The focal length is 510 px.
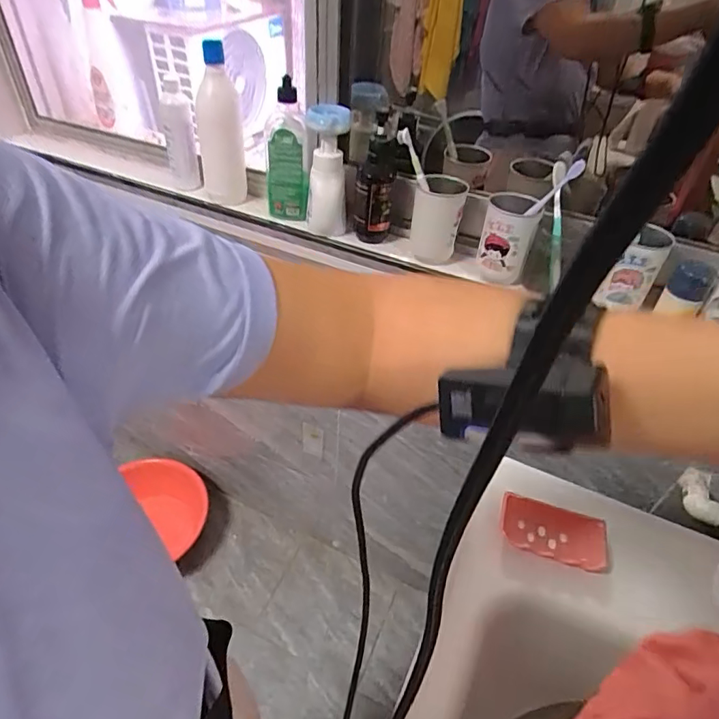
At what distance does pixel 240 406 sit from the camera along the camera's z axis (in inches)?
52.55

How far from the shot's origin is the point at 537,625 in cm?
60.6

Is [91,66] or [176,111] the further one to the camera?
[91,66]

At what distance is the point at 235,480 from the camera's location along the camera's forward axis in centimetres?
158.6

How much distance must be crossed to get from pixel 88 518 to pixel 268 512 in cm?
144.9

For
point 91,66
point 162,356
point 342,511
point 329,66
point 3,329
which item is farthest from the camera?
point 342,511

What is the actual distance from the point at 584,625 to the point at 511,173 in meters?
0.702

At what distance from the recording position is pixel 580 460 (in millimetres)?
908

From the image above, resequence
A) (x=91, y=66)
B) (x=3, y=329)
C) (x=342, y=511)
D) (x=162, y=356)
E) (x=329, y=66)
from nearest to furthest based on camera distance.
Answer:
1. (x=3, y=329)
2. (x=162, y=356)
3. (x=329, y=66)
4. (x=91, y=66)
5. (x=342, y=511)

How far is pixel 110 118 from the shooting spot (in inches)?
45.83

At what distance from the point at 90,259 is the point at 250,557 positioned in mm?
1456

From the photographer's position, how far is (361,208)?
84.6 cm

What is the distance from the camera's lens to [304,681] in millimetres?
1270

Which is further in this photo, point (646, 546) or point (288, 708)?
point (288, 708)

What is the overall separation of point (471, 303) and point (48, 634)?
0.764 feet

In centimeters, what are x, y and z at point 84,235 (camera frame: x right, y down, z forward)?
(-10.9, -4.9, 20.1)

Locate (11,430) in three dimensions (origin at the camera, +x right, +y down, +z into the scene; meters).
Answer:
(-0.130, 0.026, 0.191)

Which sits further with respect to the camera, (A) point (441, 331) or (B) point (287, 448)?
(B) point (287, 448)

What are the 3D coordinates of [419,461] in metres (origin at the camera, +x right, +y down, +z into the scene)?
(0.130, 0.223, 1.115)

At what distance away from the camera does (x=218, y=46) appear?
78.6 cm

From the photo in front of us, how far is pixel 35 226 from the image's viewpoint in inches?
7.47

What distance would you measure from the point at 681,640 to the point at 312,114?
79.6 cm

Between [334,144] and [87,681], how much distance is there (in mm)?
775
